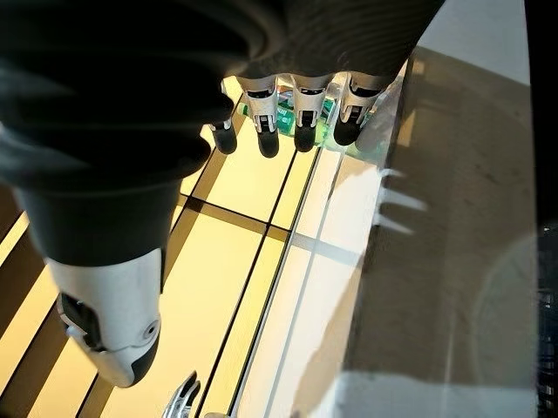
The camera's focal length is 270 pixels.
Distance of pixel x=519, y=394 relative to pixel x=517, y=178? (in centimetres)

about 5.6 cm

Looking at this photo, what's the depth of pixel x=381, y=401? (in centimetres)

about 6.2 cm

How far are pixel x=63, y=151 and pixel x=150, y=260 from each other? (in centimetres)

about 3.1 cm

What is the true 3D distance from pixel x=533, y=354 to pixel x=381, y=401? (in centimetres)

about 3.8 cm

